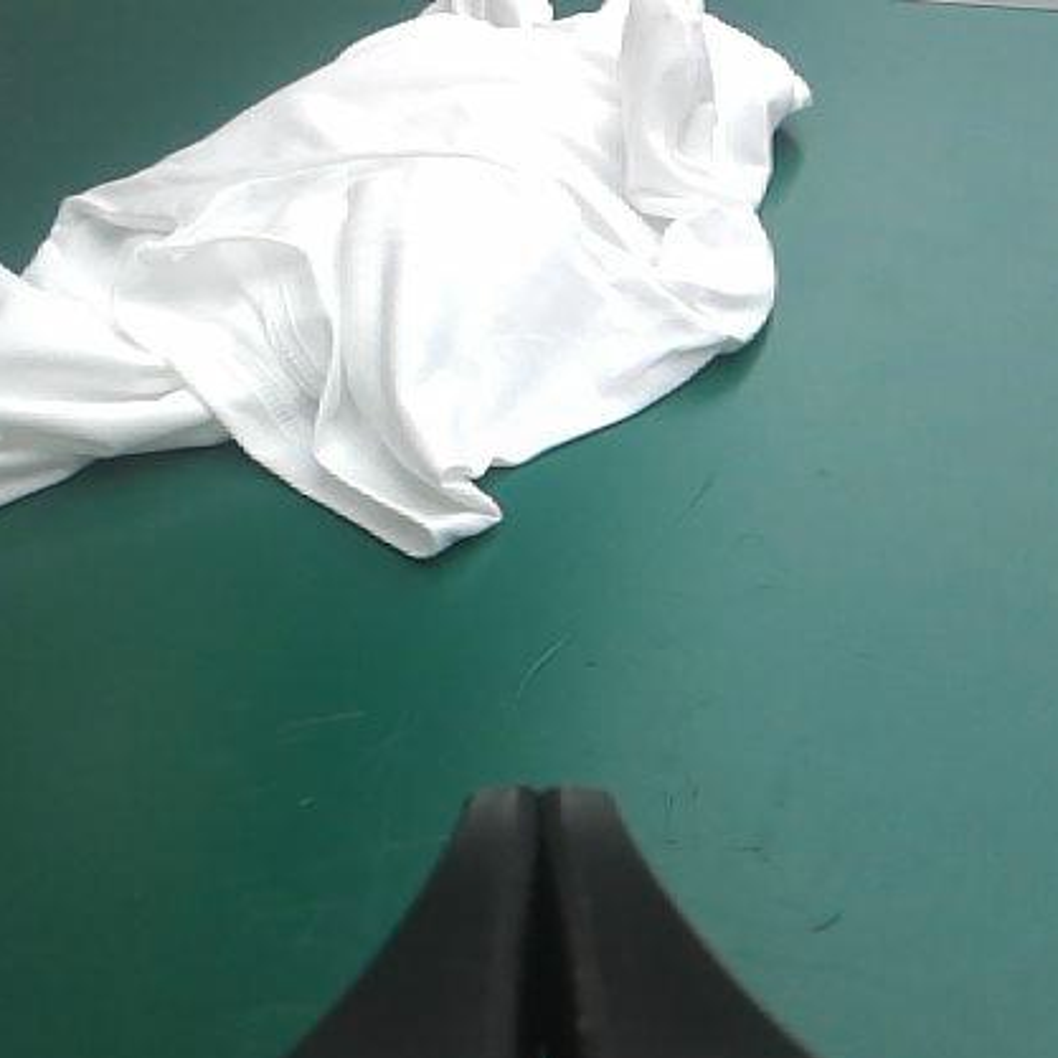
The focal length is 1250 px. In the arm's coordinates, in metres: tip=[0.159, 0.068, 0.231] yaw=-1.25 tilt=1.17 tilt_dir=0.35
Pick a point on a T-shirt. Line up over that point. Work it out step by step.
T-shirt: at (346, 282)
Going straight down, the gripper lands: below the image
Error right in the image ≈ -0.070 m
Error up in the image ≈ 0.307 m
Image right, in the arm's axes = (cos(yaw), sin(yaw)) = (cos(-1.25), sin(-1.25)) = (0.315, -0.949)
Image up, in the arm's axes = (-sin(yaw), cos(yaw)) = (0.949, 0.315)
Move = error right · image right + error up · image up = -0.070 · (0.315, -0.949) + 0.307 · (0.949, 0.315) = (0.269, 0.163) m
Target = tip + move = (0.159, 0.068) + (0.269, 0.163) = (0.428, 0.231) m
Length of the move = √(0.269² + 0.163²) = 0.315 m
Already lined up (within 0.02 m)? 0.315 ≥ 0.02, so no
